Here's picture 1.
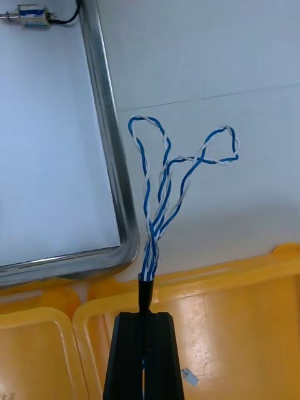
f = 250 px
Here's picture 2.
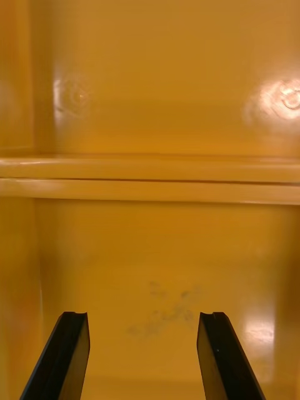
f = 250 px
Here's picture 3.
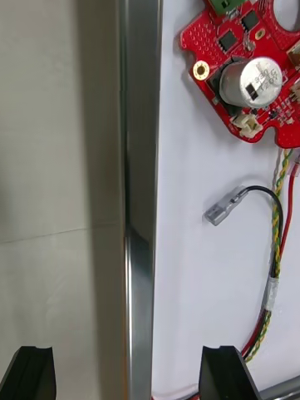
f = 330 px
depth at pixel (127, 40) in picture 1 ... 11.2 in
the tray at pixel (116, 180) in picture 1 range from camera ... 11.4 in
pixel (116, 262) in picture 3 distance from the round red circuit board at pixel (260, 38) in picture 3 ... 4.3 in
